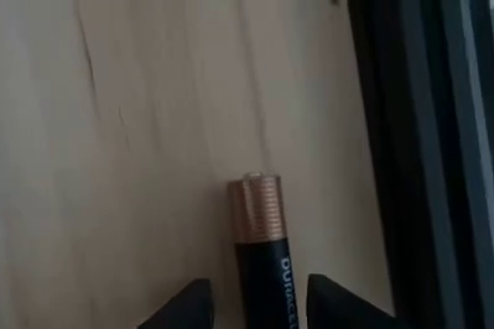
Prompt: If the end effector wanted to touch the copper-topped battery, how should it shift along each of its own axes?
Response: 0.0 in right; 1.1 in up; 0.0 in back.

